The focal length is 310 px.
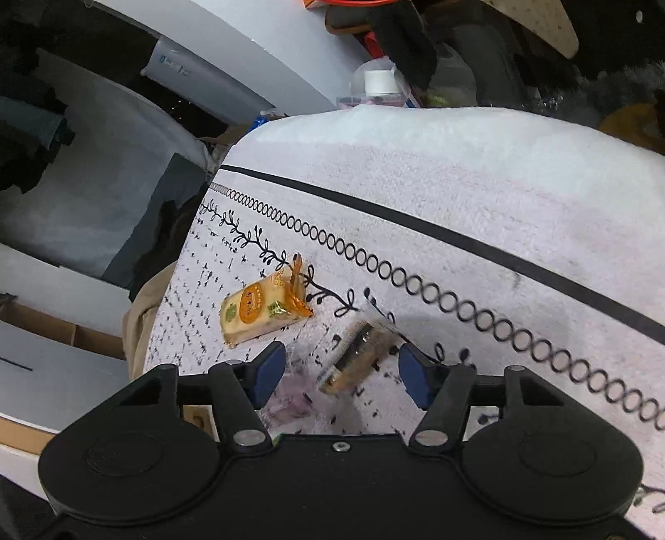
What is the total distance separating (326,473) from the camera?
0.048 meters

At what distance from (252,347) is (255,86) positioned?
2.622 ft

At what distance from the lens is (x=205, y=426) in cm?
25.5

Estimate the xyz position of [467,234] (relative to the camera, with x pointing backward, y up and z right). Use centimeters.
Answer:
(-14.9, 2.0, 6.5)

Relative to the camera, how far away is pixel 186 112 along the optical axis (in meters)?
1.502

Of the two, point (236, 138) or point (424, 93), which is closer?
point (424, 93)

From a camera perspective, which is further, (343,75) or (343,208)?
(343,75)

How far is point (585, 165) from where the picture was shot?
0.113 meters

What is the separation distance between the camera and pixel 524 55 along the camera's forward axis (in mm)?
417

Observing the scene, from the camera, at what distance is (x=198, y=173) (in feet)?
5.491

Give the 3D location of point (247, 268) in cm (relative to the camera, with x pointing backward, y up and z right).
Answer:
(-29.0, 0.5, -9.0)

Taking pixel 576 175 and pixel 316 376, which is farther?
pixel 316 376

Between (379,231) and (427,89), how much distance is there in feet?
1.637

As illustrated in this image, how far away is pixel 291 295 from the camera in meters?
0.207

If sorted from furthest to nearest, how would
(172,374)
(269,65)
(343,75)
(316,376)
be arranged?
1. (343,75)
2. (269,65)
3. (316,376)
4. (172,374)

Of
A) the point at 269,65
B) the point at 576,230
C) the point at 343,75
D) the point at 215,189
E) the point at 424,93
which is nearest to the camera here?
the point at 576,230

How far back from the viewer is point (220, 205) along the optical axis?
1.202ft

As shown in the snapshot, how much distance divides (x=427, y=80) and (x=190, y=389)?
62.1 cm

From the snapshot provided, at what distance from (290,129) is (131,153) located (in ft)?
5.670

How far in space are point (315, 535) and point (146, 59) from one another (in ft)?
7.119

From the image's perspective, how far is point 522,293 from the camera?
125 millimetres

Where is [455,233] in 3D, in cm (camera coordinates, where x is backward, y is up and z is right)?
(-15.3, 2.1, 5.9)

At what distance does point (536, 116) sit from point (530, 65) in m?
0.514
